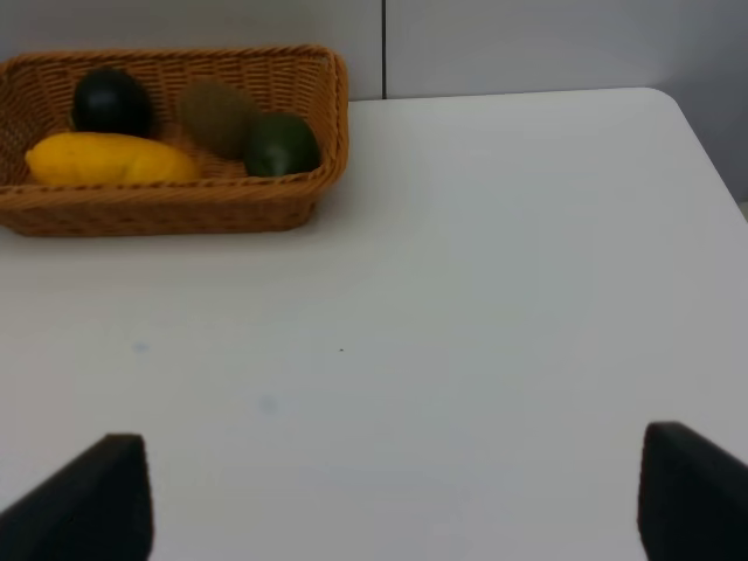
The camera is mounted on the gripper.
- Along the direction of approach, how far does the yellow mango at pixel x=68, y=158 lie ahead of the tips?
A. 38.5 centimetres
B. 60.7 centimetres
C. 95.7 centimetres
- A
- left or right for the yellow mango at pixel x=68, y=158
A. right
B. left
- B
